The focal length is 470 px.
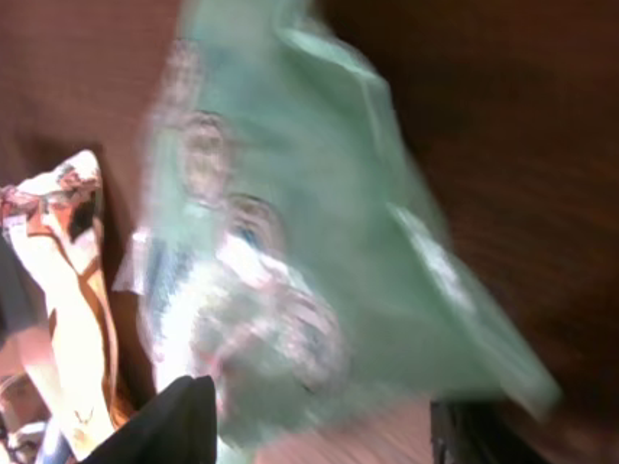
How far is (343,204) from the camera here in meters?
0.089

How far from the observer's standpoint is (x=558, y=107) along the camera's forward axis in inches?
2.58

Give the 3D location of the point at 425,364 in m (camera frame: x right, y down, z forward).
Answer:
(0.022, 0.025, 0.088)

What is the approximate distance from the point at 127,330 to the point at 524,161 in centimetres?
21.0

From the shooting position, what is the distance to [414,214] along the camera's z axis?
0.276ft

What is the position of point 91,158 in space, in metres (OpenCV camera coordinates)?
(-0.095, -0.032, 0.204)

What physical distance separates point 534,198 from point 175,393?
6.8 centimetres

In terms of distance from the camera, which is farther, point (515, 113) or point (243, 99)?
point (243, 99)

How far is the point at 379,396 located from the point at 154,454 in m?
0.047

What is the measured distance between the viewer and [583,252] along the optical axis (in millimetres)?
69

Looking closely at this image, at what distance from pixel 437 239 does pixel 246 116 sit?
0.046 meters

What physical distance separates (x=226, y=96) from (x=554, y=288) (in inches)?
2.88

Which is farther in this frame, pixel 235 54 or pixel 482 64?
pixel 235 54

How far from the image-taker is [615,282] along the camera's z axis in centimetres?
6.7

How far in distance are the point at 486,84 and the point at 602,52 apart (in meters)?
0.016

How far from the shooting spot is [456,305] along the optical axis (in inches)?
3.24

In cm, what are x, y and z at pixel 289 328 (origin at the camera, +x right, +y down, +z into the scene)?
(-0.4, 2.1, 10.0)

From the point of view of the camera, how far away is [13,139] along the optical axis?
33.0 centimetres

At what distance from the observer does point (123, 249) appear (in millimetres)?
217

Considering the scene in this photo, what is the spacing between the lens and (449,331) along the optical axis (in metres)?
0.084

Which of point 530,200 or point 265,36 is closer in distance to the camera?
point 530,200
